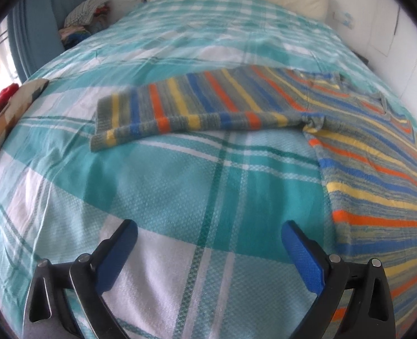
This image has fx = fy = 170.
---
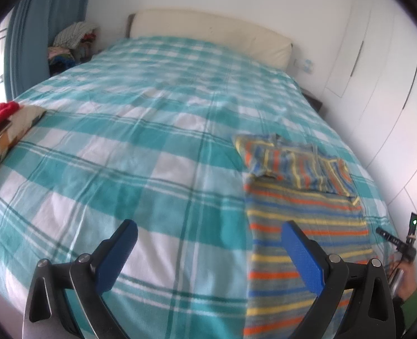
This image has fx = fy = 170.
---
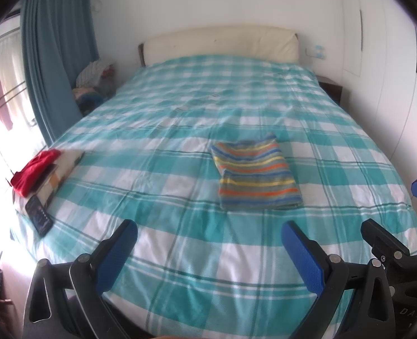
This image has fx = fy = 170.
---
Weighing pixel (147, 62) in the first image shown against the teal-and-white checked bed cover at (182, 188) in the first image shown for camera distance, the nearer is the teal-and-white checked bed cover at (182, 188) in the first image shown.
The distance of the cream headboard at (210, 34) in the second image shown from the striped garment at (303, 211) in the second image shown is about 65.0 in.
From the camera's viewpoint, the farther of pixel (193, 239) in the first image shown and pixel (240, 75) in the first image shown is pixel (240, 75) in the first image shown.
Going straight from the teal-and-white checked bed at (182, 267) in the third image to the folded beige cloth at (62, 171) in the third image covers 23.9 in.
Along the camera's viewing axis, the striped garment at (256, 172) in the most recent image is 16.5 in out.
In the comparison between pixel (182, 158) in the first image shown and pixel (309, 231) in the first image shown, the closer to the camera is pixel (309, 231) in the first image shown.
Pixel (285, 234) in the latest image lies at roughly 4.1 in from the camera.
